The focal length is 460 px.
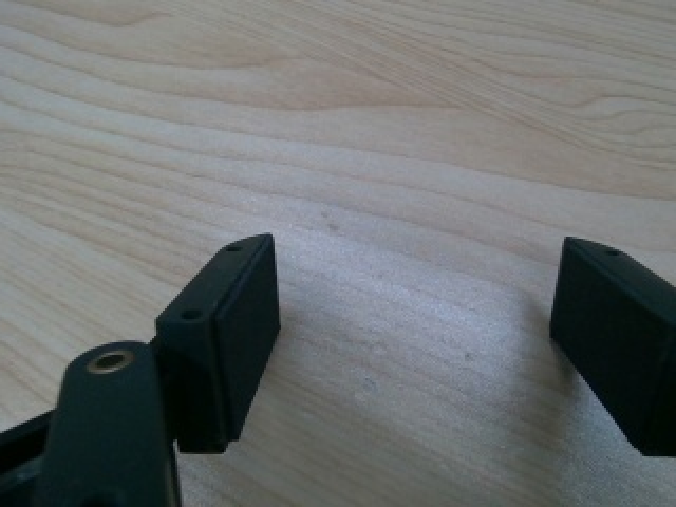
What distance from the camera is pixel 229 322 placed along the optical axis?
6.8 cm

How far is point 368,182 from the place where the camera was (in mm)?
124

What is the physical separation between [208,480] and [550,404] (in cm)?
7.1

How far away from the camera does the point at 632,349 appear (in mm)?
65

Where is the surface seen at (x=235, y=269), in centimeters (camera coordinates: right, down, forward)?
(-1.6, 0.3, 7.7)

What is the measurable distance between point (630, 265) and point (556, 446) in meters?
0.040

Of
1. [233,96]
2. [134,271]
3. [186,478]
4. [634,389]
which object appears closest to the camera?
[634,389]

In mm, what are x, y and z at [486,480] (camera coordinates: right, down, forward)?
(29, 44, 87)

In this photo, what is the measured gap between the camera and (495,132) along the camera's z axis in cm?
12.9

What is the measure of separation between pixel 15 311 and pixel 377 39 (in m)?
0.129

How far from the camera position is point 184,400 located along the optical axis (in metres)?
0.067

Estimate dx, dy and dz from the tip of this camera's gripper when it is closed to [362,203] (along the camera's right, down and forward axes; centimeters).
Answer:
(-1.3, -1.9, 0.9)

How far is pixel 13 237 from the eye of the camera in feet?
0.406

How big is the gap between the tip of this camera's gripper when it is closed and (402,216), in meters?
0.017

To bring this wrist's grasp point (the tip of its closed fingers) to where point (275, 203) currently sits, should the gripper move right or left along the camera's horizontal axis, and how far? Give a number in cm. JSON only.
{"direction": "left", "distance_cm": 3.5}

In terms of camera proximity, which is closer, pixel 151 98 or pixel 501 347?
pixel 501 347

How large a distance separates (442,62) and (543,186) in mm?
55

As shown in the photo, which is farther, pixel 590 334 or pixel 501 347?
pixel 501 347

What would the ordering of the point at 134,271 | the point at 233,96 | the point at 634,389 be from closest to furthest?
the point at 634,389 → the point at 134,271 → the point at 233,96

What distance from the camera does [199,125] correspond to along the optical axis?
0.138m

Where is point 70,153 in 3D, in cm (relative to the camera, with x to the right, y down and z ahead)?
(-7.5, -2.8, 13.6)

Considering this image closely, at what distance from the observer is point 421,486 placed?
0.288 ft

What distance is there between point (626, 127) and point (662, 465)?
0.092m

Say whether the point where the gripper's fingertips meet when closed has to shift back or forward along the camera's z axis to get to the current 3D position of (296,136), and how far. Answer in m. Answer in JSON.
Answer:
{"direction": "forward", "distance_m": 0.022}

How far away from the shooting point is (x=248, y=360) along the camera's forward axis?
76 mm

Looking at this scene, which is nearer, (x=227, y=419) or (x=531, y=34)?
(x=227, y=419)

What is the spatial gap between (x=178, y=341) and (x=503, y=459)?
0.218 ft
